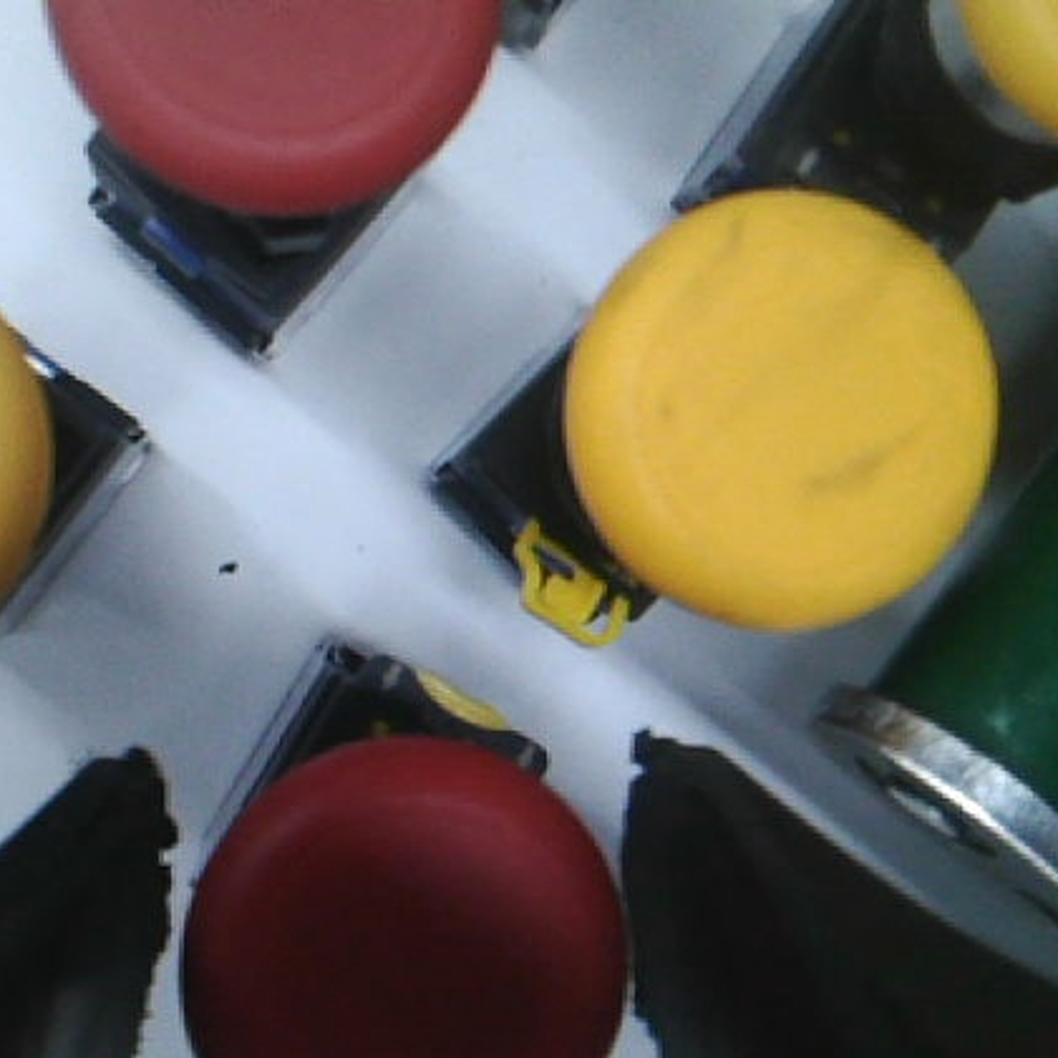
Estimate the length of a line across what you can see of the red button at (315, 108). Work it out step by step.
Physical span ≈ 3.2 cm
Opposite edges: (89, 108), (467, 108)
Apparent span = 467 - 89 = 378 px
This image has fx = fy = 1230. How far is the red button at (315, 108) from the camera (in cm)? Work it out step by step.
Depth = focal length · physical span / apparent span = 1230 · 3.2 / 378 = 10.4 cm
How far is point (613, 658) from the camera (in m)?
0.184
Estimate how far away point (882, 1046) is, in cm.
7.2
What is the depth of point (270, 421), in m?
0.177
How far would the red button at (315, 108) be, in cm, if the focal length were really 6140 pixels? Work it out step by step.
Depth = focal length · physical span / apparent span = 6140 · 3.2 / 378 = 52.0 cm
